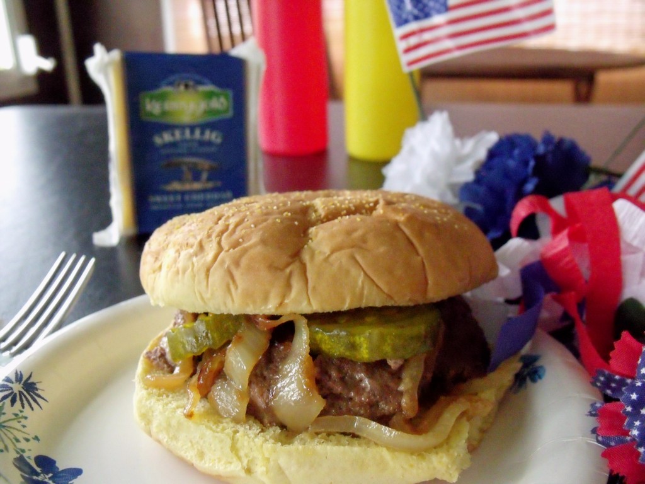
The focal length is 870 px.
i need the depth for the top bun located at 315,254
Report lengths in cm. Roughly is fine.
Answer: About 26 cm from the camera.
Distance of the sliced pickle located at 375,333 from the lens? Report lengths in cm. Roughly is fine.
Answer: Close to 26 cm.
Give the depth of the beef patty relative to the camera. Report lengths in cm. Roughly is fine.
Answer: It's about 27 cm away.
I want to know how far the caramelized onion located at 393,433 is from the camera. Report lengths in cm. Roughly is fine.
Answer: That's 26 cm.
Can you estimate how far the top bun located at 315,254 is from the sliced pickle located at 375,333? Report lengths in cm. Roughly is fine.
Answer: Roughly 3 cm in a straight line.
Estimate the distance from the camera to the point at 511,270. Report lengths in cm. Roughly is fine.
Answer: 33 cm from the camera.
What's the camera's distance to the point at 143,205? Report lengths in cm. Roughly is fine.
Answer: I'd estimate 42 cm.
